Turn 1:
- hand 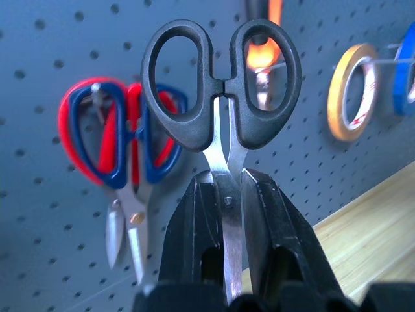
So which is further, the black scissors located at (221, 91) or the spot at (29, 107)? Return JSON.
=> {"result": "spot at (29, 107)"}
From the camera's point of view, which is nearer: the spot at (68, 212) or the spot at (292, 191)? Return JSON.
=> {"result": "spot at (68, 212)"}
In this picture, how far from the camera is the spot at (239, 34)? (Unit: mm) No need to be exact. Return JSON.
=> {"result_mm": 99}
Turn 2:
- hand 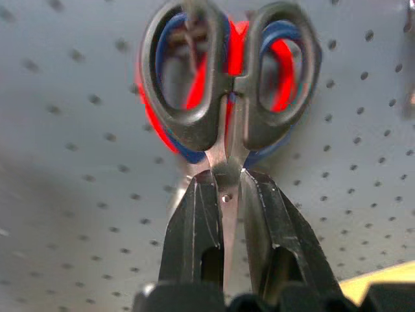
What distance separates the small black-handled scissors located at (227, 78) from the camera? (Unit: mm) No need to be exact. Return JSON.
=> {"result_mm": 79}
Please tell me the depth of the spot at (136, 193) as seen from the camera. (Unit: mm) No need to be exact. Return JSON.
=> {"result_mm": 185}
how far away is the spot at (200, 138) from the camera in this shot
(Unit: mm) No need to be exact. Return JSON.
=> {"result_mm": 83}
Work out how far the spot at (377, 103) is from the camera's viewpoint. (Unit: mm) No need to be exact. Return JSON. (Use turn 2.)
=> {"result_mm": 177}
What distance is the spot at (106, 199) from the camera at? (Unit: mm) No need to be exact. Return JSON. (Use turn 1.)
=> {"result_mm": 222}
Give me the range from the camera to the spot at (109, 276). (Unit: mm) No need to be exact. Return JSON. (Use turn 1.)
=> {"result_mm": 256}
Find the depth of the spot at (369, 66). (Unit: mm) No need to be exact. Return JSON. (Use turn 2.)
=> {"result_mm": 162}
